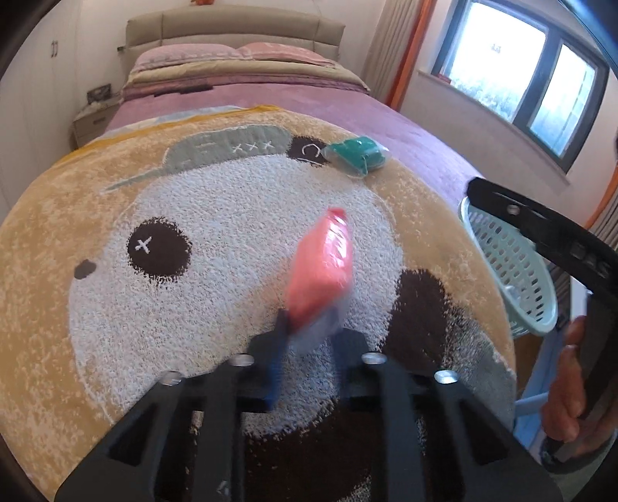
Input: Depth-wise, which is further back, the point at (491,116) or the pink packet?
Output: point at (491,116)
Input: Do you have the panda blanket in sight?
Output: yes
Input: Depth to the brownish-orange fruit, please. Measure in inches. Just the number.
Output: not visible
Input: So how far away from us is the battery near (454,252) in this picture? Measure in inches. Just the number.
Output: not visible
